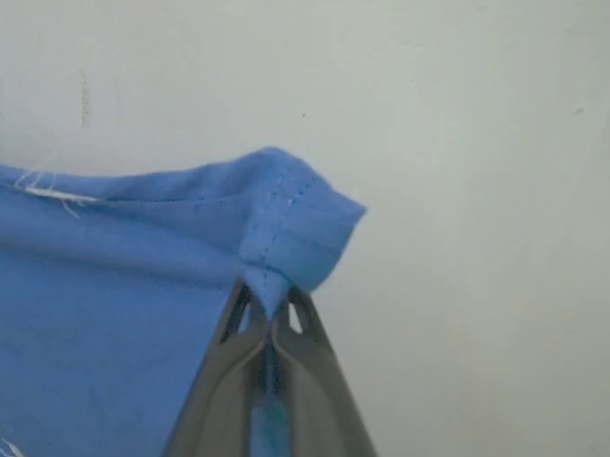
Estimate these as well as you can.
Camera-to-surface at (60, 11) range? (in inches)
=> 8.7 inches.
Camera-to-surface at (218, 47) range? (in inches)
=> 8.6 inches.
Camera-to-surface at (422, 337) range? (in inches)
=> 10.1 inches.
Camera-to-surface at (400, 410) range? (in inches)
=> 11.5 inches.
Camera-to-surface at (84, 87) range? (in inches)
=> 9.1 inches.
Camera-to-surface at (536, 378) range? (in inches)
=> 10.1 inches.
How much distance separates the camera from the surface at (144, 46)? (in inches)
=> 8.8 inches.
